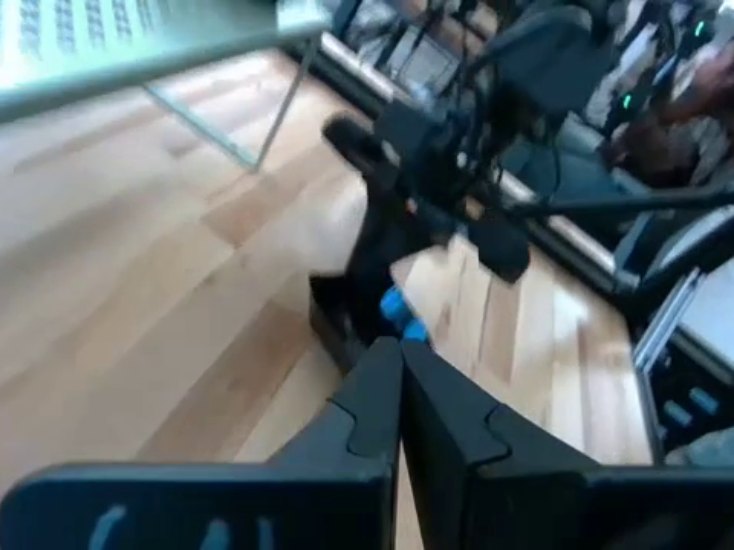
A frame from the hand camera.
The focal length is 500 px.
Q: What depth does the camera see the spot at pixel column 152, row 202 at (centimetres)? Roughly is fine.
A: 36 centimeters
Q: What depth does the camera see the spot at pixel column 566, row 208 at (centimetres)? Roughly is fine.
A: 66 centimeters
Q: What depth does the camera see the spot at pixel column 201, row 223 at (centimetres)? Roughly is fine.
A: 38 centimeters
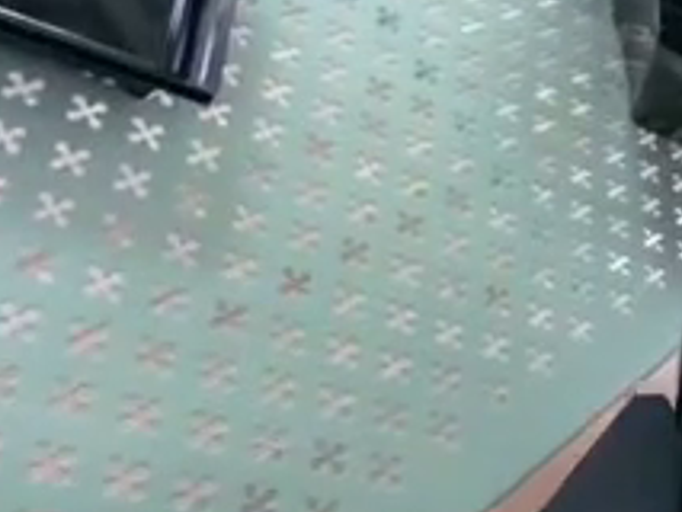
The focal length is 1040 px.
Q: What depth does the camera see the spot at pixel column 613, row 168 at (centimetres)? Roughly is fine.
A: 26 centimeters
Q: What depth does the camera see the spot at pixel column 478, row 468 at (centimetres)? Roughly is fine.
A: 21 centimeters
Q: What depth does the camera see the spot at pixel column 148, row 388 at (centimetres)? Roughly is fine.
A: 19 centimeters
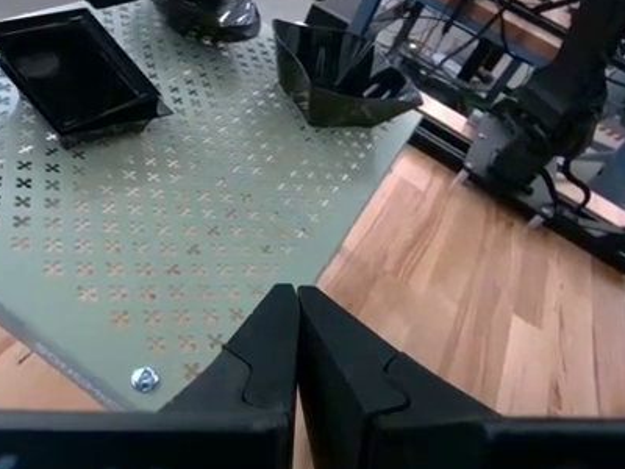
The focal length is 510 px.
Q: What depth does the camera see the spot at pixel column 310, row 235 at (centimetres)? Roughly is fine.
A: 24 centimeters
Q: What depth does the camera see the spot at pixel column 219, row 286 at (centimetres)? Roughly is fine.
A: 20 centimeters
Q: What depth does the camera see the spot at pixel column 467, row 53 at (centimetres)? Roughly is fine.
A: 269 centimeters
